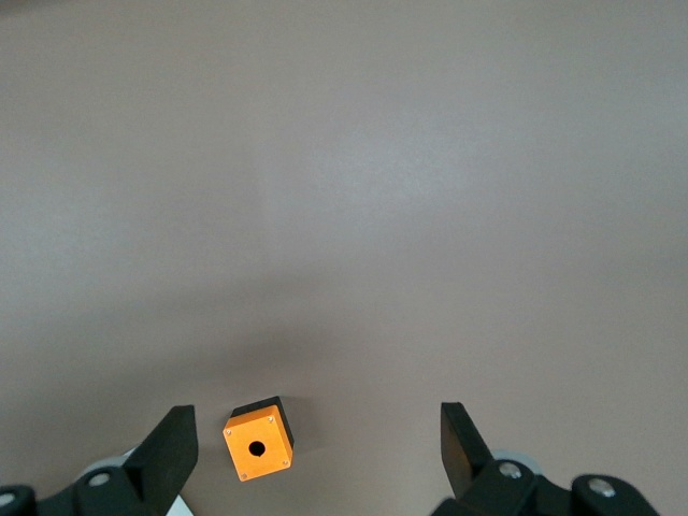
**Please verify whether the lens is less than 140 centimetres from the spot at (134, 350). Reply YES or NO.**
YES

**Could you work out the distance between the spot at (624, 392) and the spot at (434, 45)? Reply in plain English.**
Measured in 3D, the distance from the spot at (624, 392) to the spot at (434, 45) is 58.1 centimetres.

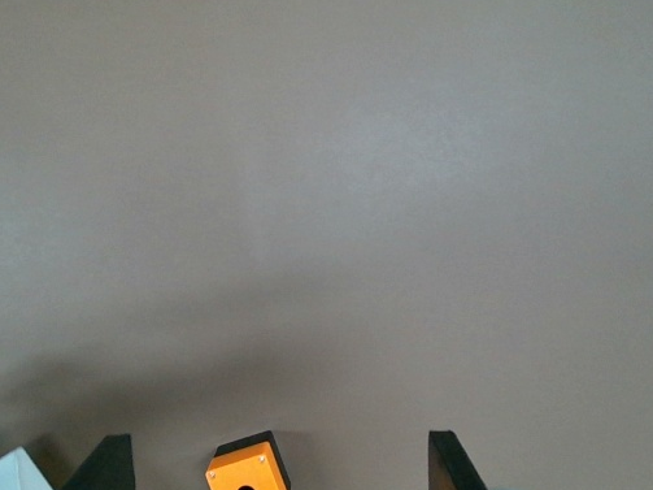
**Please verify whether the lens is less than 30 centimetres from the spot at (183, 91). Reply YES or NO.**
NO

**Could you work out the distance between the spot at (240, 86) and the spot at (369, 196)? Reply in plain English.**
Measured in 3D, the distance from the spot at (240, 86) to the spot at (369, 196) is 19.3 centimetres.

